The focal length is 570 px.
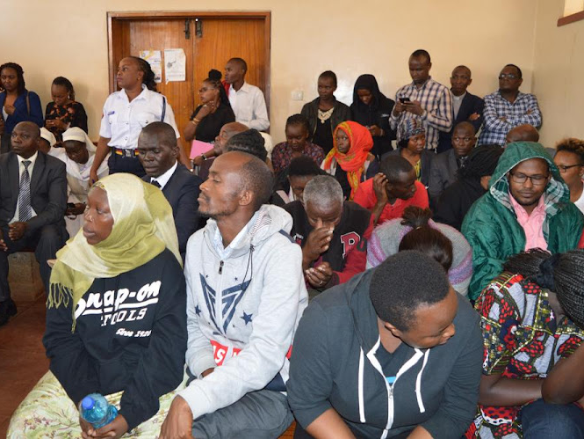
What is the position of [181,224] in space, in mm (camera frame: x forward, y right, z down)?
(3057, -593, 28)

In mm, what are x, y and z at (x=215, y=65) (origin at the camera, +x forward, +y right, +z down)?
(6935, -929, -1867)

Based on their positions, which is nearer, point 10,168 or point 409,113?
point 10,168

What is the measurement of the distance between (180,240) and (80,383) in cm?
121

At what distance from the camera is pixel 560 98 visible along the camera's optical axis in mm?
5637

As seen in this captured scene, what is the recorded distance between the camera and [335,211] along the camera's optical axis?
276 cm

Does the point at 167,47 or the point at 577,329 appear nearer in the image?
the point at 577,329

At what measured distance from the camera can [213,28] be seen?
6.85 metres

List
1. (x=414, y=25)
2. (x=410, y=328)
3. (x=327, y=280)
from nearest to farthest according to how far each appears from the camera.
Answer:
(x=410, y=328) < (x=327, y=280) < (x=414, y=25)

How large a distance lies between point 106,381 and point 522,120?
4979 millimetres

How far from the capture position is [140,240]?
1.99 m

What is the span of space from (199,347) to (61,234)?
2.54m

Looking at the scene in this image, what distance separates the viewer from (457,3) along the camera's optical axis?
632 centimetres

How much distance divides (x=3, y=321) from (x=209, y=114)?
242 centimetres

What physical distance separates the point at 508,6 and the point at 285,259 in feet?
18.2

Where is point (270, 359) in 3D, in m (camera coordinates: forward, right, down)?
(1.85, -0.07, 0.45)

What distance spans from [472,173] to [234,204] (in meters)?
1.87

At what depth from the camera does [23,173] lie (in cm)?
406

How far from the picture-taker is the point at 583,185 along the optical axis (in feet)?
11.1

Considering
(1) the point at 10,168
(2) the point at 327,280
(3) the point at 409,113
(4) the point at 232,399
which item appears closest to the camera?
(4) the point at 232,399

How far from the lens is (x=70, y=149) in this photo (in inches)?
186

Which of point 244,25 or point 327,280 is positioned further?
point 244,25

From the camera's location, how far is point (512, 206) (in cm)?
267
